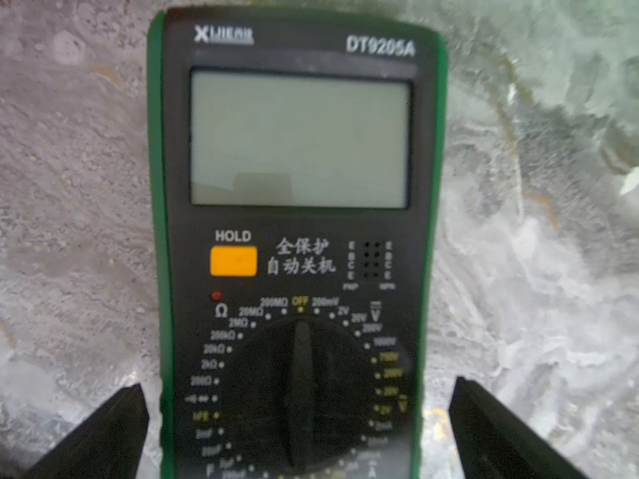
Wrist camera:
Is the multimeter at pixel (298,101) less than 4 cm away from the gripper tips or not? (yes/no) No.
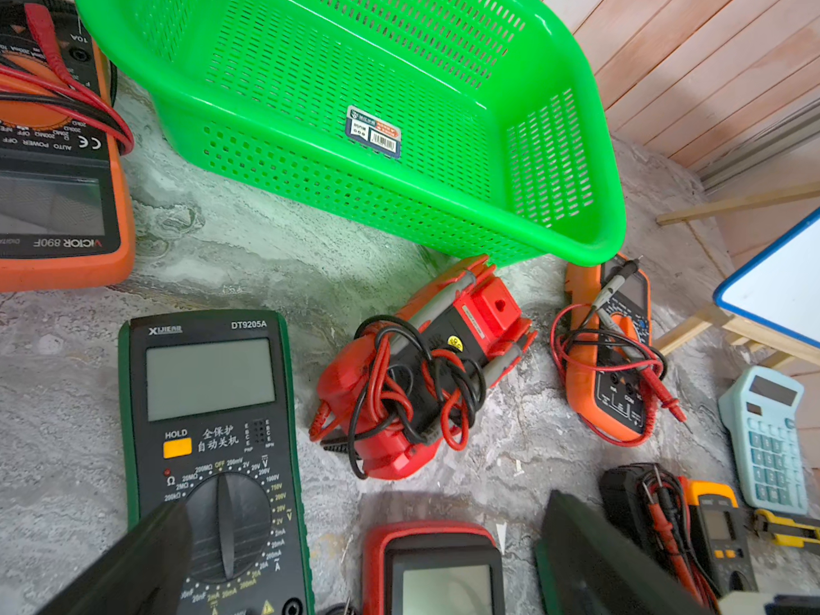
Is the green basket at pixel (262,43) less than 20 cm away from the gripper tips or not? (yes/no) No.
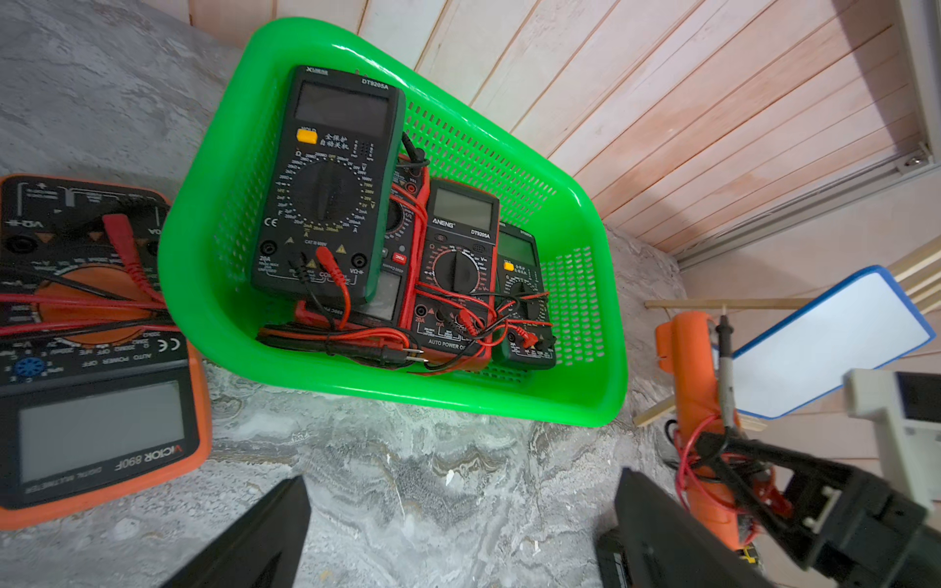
Is the green basket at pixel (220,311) less than 10 cm away from the gripper tips or not? (yes/no) No.
